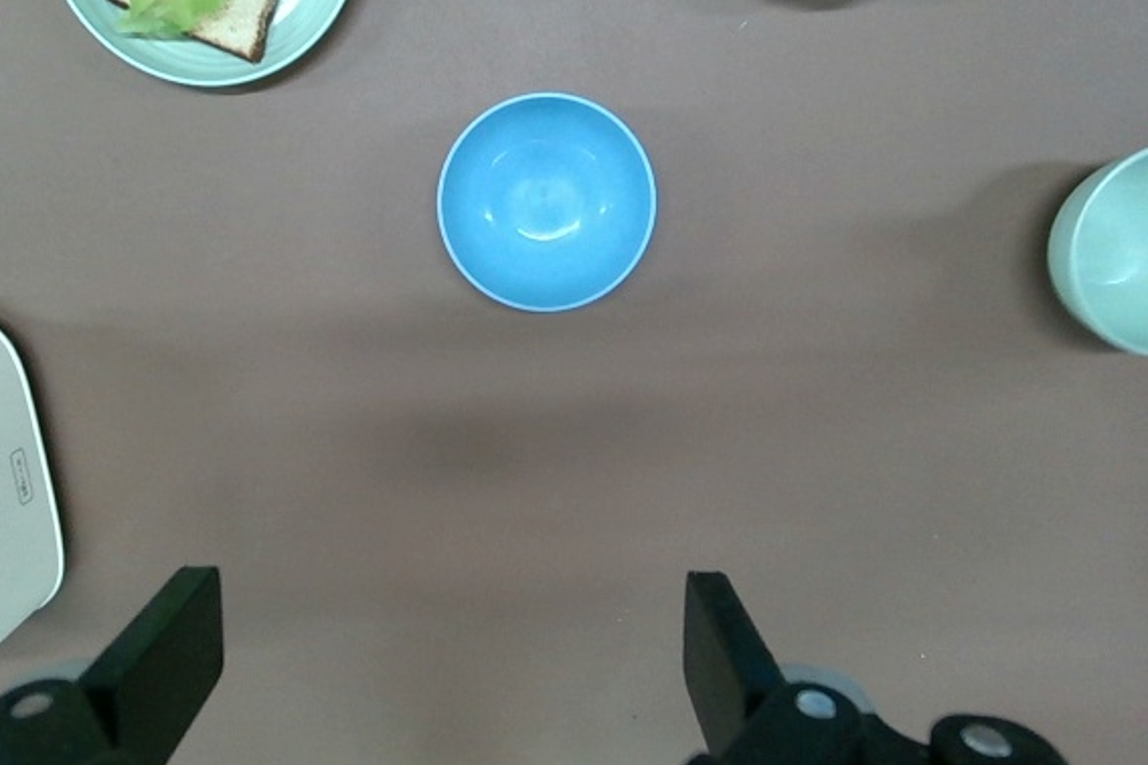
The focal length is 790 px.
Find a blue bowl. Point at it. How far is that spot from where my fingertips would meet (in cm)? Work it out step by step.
Where the fingertips would meet: at (457, 588), depth ≈ 16.4 cm
Blue bowl: at (547, 193), depth ≈ 52.3 cm
Forward = object depth − fingertip depth = 52.3 − 16.4 = 35.9 cm
Right of the fingertips ≈ 3.8 cm
Down from the fingertips ≈ -12.8 cm
Distance = √(forward² + right² + down²) = √(35.9² + 3.8² + (-12.8)²) = 38.3 cm
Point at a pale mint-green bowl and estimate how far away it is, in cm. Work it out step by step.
Position in the image: (1100, 227)
Opposite edges: (1098, 171), (1098, 334)
Span in pixels = 334 − 171 = 163 px
True span ≈ 10.5 cm
Distance from the camera = focal length × true span / span in pixels = 790 × 10.5 / 163 = 50.9 cm
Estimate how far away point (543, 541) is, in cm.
57.8
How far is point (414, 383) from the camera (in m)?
0.558
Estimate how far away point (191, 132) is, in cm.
53.0
